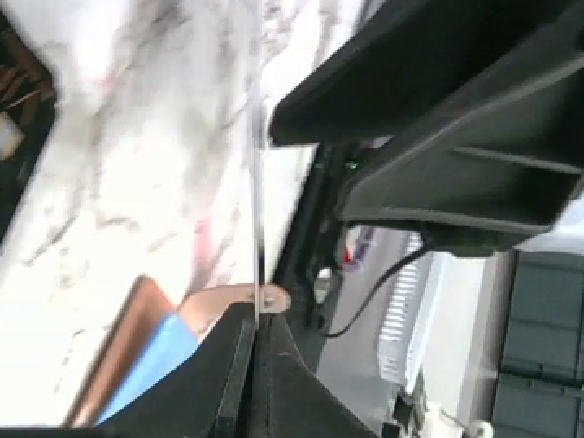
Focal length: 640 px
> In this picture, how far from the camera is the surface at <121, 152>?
Seen from the camera, the surface at <121, 152> lies at a depth of 9.4 in.
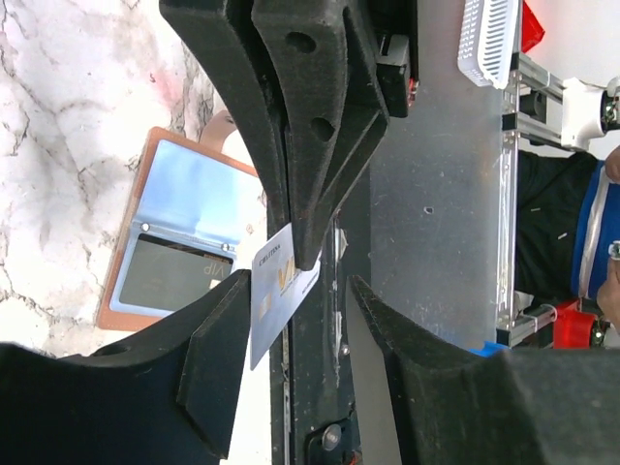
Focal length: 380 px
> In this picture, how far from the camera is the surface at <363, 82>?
Seen from the camera, the surface at <363, 82> lies at a depth of 5.1 in.
